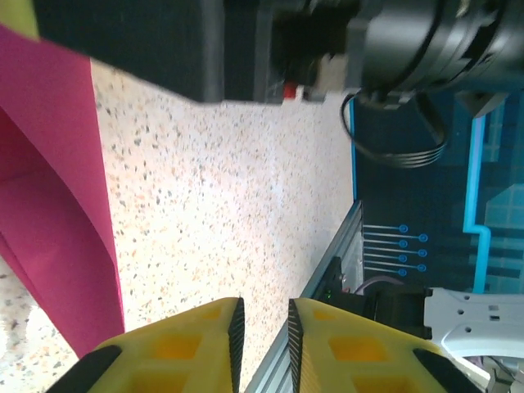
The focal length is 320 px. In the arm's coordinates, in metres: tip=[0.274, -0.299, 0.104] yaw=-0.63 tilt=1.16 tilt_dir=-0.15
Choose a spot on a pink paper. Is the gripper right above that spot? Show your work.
Pink paper: pixel (57, 243)
Going straight down, the gripper lands at: (77, 273)
Error right in the picture: about -0.006 m
Error up in the picture: about 0.014 m
Picture right, in the arm's axes = (cos(yaw), sin(yaw)) = (cos(-0.63), sin(-0.63)) = (0.808, -0.589)
Picture up, in the arm's axes = (-sin(yaw), cos(yaw)) = (0.589, 0.808)
Move = error right * picture right + error up * picture up = -0.006 * (0.808, -0.589) + 0.014 * (0.589, 0.808) = (0.003, 0.015) m
New position = tip + move = (0.274, -0.299) + (0.003, 0.015) = (0.277, -0.284) m
Length of the move = sqrt(0.003^2 + 0.015^2) = 0.015 m
Lined up (within 0.02 m)? 0.015 < 0.02, so yes
